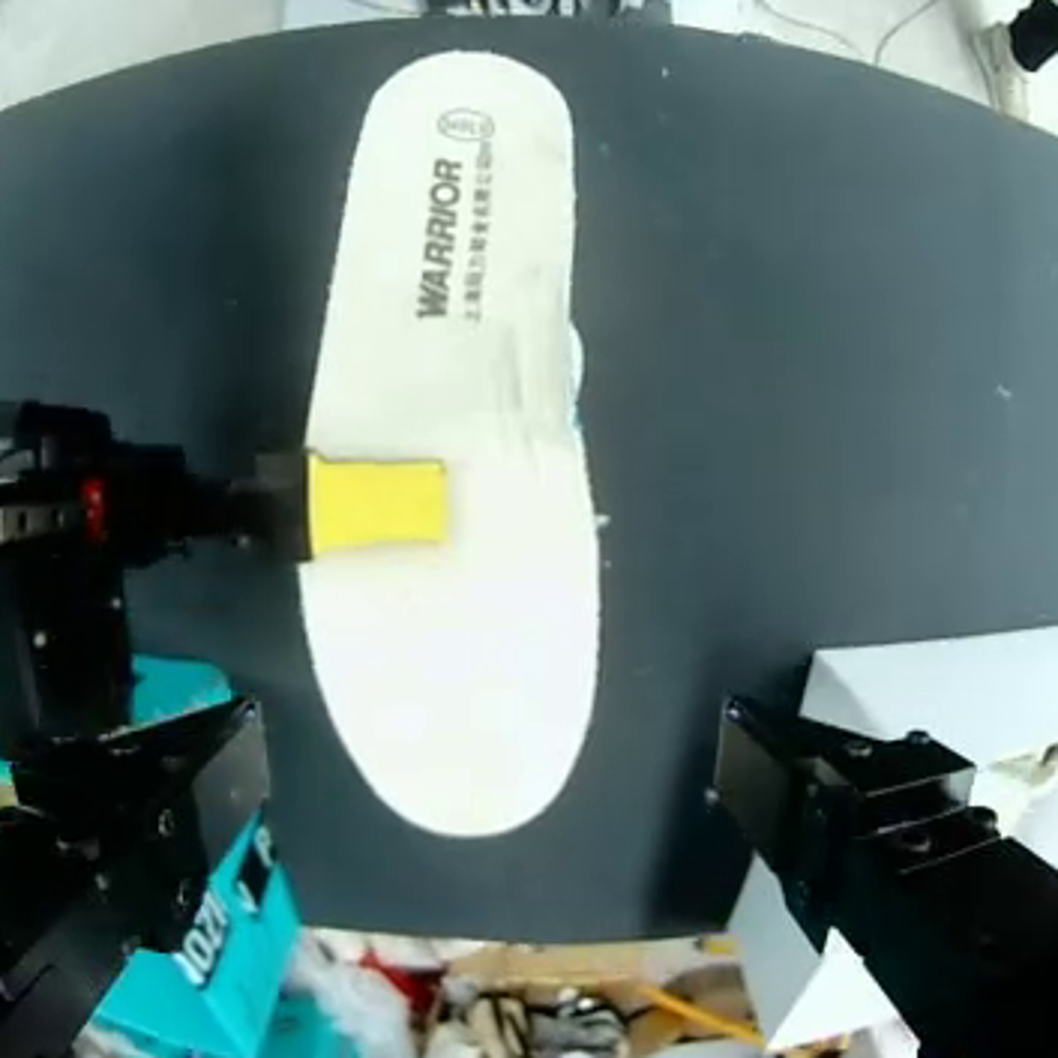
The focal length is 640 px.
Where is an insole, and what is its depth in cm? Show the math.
Location: (457, 445)
Edge pixels: (308, 449), (584, 441)
Span in the image = √((584 - 308)² + (449 - 441)²) = 276 px
Actual span ≈ 7.6 cm
Depth = focal length · actual span / span in the image = 640 · 7.6 / 276 = 17.6 cm
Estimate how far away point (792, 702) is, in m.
0.38
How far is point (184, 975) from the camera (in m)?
0.27
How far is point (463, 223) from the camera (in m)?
0.17
